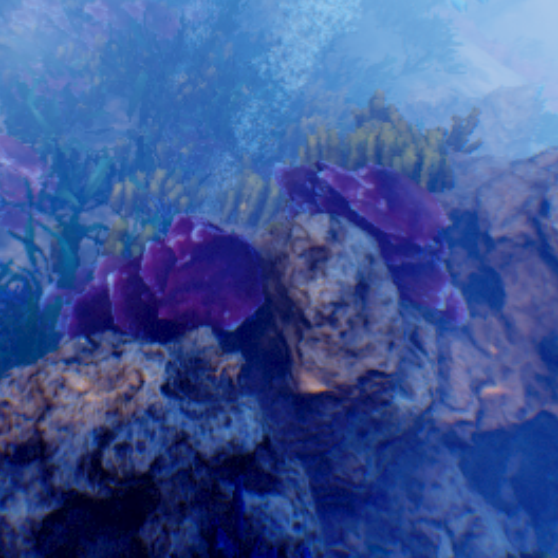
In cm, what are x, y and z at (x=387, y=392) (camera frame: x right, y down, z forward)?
(66, 67, 483)

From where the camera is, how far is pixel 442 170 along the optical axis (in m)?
7.85

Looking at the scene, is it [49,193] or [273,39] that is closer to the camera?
[49,193]

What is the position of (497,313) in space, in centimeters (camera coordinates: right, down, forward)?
(216, 25, 758)

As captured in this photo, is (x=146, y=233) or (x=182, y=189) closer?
(x=146, y=233)

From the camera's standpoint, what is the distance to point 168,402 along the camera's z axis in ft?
10.1

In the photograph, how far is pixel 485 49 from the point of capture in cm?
2573

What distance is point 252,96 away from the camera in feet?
38.0

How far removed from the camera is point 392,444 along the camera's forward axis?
17.4 feet

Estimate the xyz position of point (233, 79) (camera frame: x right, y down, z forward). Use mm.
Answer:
(-755, -3329, 10850)

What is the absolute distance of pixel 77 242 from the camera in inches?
272

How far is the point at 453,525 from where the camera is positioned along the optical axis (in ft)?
21.0

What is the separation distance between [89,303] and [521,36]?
29500 mm

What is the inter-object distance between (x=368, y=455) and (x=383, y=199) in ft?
5.90

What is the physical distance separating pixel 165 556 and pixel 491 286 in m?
5.61

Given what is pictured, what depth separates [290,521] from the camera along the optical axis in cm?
303

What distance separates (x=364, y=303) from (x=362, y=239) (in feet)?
1.34

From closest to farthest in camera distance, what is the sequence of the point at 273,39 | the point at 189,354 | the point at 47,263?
the point at 189,354 < the point at 47,263 < the point at 273,39

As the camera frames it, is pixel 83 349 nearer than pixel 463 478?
Yes

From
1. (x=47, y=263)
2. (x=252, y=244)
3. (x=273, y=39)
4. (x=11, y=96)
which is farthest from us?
(x=273, y=39)

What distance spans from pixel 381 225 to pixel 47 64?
21.5 ft

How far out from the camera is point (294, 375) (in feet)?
14.4

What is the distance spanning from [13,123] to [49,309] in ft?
14.9
